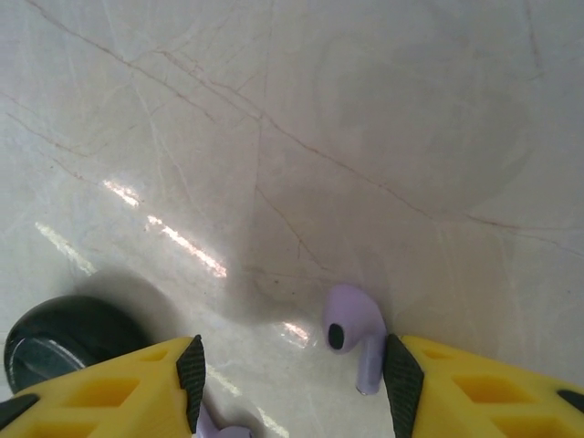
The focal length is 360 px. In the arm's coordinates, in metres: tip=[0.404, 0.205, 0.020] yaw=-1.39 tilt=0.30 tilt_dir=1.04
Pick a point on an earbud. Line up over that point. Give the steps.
Earbud: at (353, 319)
Going straight down, the gripper lands at: (299, 338)
Error right in the picture ≈ 0.015 m
Error up in the picture ≈ 0.014 m
Picture right, in the arm's axes = (cos(yaw), sin(yaw)) = (cos(-1.39), sin(-1.39)) = (0.180, -0.984)
Picture up, in the arm's axes = (-sin(yaw), cos(yaw)) = (0.984, 0.180)
Move = error right × picture right + error up × picture up = 0.015 × (0.180, -0.984) + 0.014 × (0.984, 0.180) = (0.016, -0.012) m
Target = tip + move = (0.404, 0.205) + (0.016, -0.012) = (0.420, 0.193) m
Distance to move = √(0.016² + (-0.012)²) = 0.02000 m
Lined up before the move (within 0.02 m)? 0.02000 ≥ 0.02, so no
